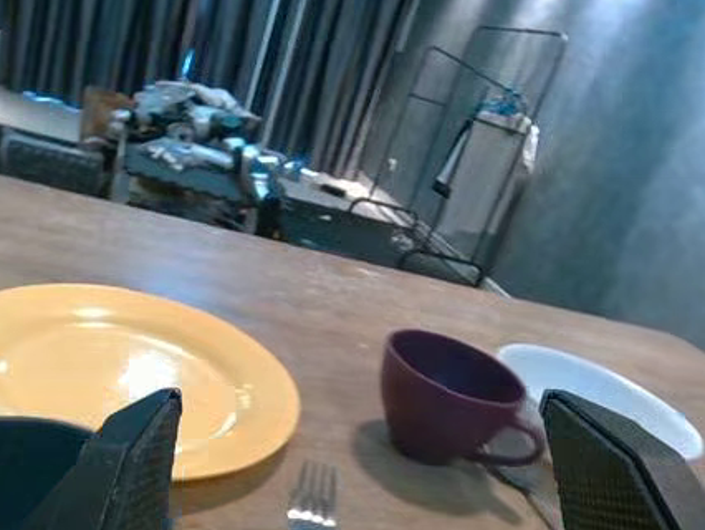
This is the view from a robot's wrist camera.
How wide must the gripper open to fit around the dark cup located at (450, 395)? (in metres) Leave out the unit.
0.089

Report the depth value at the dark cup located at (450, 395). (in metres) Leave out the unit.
0.379

